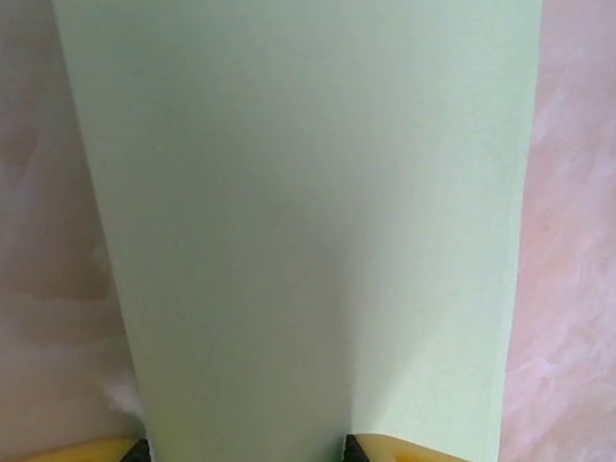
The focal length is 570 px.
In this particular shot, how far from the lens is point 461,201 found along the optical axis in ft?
0.37

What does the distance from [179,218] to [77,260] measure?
0.049 feet

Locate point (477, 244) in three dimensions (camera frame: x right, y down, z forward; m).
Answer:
(0.034, 0.003, 0.121)

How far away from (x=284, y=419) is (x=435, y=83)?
0.208 feet

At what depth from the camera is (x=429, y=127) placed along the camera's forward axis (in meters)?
0.10

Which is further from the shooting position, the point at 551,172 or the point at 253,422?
the point at 551,172

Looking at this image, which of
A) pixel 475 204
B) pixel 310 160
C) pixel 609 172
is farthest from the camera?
pixel 609 172

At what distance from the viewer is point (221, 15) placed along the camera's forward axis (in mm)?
73

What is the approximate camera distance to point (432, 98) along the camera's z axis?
10.0cm

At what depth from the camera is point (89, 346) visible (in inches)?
3.06

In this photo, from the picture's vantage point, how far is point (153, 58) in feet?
0.23

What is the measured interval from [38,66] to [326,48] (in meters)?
0.04

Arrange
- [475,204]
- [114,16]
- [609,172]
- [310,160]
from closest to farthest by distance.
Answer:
[114,16]
[310,160]
[475,204]
[609,172]

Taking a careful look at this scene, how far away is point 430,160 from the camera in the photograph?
0.344ft

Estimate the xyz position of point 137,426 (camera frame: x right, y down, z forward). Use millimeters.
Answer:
(-27, 31, 86)

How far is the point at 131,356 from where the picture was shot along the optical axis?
0.267 ft

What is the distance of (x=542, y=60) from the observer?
0.391ft

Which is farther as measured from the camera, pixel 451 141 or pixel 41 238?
pixel 451 141

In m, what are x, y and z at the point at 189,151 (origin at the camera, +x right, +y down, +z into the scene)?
(-0.016, -0.011, 0.076)

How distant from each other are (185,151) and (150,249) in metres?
0.01

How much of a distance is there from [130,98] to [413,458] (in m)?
0.06

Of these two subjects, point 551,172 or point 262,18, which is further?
point 551,172
